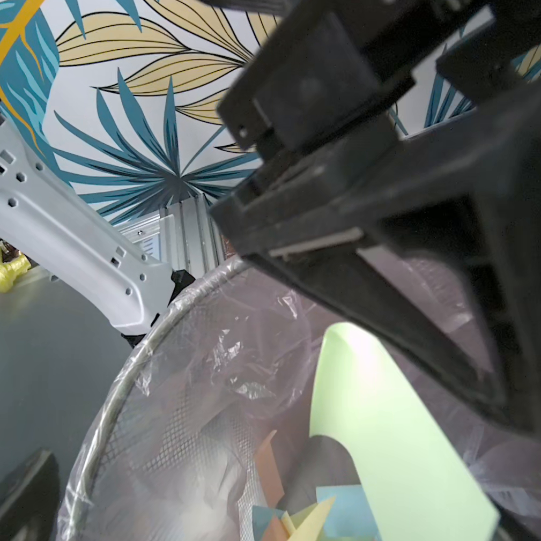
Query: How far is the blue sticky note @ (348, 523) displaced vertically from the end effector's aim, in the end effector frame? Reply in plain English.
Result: Nudge it 184 millimetres down.
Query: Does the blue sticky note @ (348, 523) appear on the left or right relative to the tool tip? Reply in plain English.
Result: From what I can see, right.
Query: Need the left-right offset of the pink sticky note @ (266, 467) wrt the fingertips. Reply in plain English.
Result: 27 millimetres to the right, approximately.
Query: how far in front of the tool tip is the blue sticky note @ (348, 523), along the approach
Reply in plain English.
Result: 90 millimetres along the approach axis.
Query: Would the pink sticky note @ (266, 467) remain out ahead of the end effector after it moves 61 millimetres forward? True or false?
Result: true
